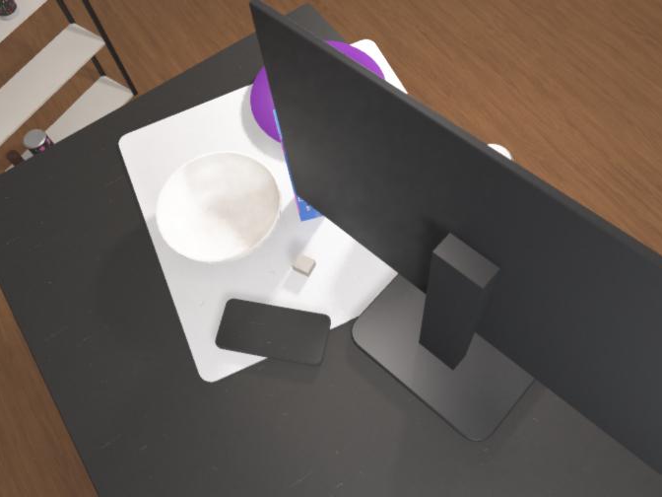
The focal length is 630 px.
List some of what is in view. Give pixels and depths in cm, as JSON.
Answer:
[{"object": "bowl", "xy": [219, 207], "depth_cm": 92.6}, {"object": "phone", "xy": [274, 331], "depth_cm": 83.1}, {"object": "monitor", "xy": [508, 273], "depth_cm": 55.2}, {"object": "block", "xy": [303, 264], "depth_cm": 86.3}]

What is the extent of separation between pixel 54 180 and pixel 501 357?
715 mm

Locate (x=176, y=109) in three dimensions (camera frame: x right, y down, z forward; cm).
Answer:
(-25.1, -22.5, 102.2)

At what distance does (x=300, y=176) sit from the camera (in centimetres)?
74.9

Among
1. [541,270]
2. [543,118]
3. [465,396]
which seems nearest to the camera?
[541,270]

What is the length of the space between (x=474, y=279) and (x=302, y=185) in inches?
11.43

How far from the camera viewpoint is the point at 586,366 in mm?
575

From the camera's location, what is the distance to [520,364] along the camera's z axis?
2.252ft

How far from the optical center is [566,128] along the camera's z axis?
197.6 cm

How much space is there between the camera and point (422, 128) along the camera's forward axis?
18.90 inches

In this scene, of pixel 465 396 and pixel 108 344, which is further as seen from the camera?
pixel 108 344

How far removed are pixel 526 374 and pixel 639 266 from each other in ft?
1.295

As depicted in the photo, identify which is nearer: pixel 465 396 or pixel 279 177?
pixel 465 396

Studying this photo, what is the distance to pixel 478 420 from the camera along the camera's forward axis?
2.491 feet

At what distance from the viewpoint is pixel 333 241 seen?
2.926 feet

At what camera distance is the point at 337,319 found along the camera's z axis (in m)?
0.840

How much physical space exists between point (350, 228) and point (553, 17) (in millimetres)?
1783

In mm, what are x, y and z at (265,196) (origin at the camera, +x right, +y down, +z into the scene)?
(-95, -75, 915)
